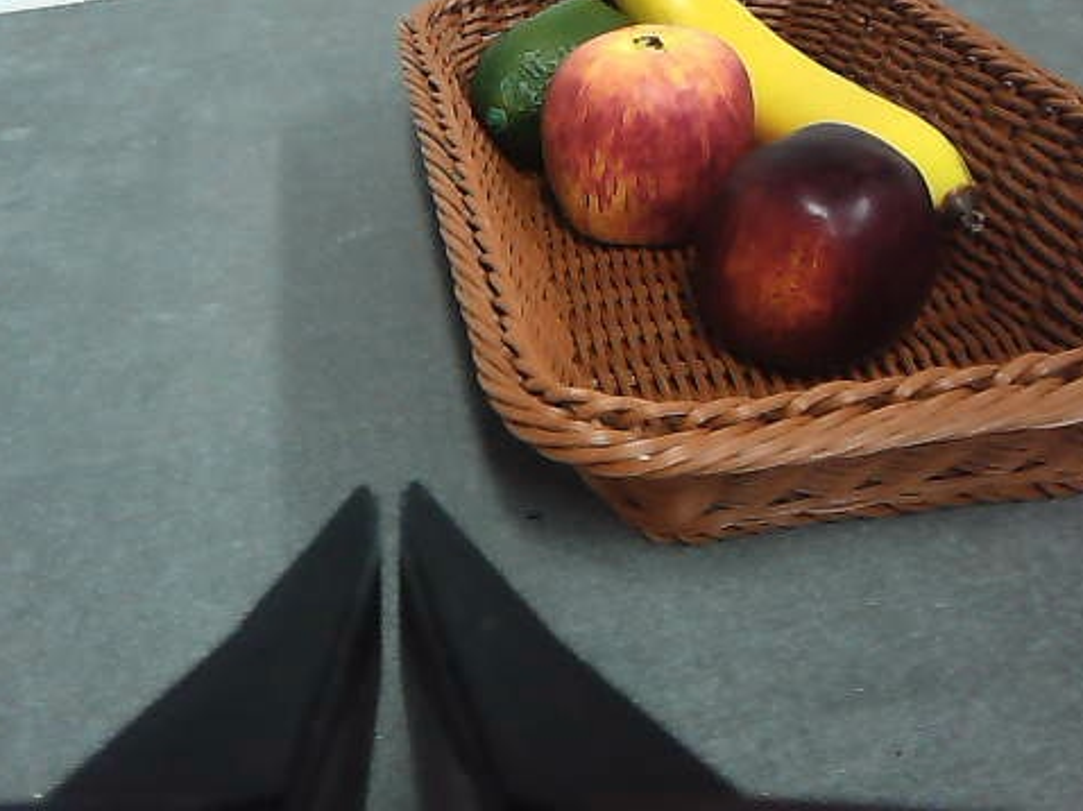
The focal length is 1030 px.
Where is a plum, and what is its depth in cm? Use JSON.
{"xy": [814, 245], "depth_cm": 26.4}
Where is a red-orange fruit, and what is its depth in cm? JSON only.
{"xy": [646, 134], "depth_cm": 32.0}
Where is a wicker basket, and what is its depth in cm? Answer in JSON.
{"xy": [717, 447], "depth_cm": 20.5}
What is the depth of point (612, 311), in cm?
32.7
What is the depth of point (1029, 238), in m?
0.30
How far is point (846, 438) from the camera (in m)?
0.21
